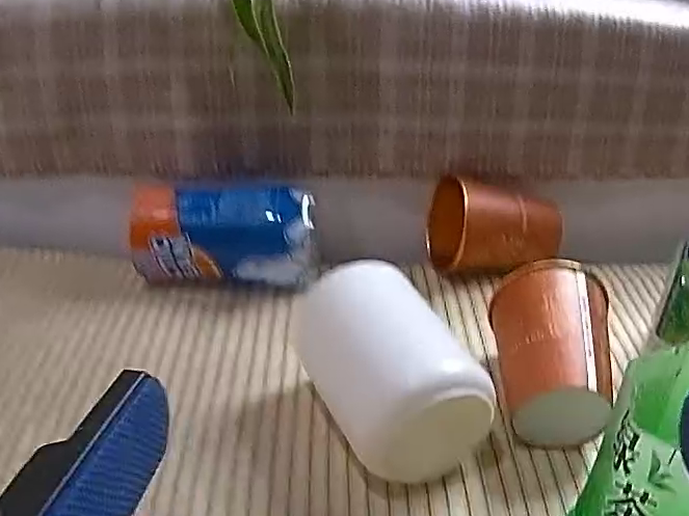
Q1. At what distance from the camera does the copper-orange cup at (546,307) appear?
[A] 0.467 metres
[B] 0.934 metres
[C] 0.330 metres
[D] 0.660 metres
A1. C

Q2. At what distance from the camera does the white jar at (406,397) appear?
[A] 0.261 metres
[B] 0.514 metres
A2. A

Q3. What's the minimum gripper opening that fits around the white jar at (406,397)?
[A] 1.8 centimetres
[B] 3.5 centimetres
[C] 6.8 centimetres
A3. C

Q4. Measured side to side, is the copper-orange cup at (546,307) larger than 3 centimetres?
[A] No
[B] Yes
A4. B

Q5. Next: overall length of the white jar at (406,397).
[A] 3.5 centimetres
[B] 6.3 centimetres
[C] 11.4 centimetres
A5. C

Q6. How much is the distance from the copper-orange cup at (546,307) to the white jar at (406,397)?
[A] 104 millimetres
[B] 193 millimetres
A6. A

